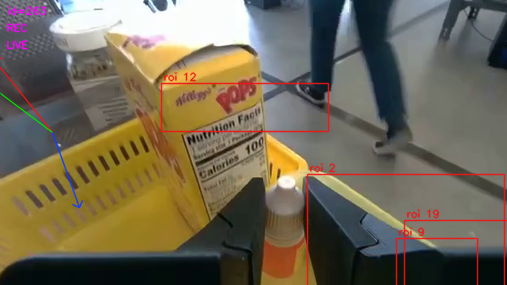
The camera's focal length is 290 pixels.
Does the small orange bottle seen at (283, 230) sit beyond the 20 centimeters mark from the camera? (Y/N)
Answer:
N.
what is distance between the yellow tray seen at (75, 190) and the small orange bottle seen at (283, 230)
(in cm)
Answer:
15.4 centimeters.
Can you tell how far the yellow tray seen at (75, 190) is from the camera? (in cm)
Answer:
18.8 centimeters.
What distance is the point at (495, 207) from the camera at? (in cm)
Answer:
114.9 centimeters.
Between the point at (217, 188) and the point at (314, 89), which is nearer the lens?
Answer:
The point at (217, 188).
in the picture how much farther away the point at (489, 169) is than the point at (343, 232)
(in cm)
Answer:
123.0 centimeters.
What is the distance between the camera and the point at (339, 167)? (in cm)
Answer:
138.5 centimeters.
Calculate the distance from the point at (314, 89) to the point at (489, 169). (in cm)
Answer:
93.7 centimeters.
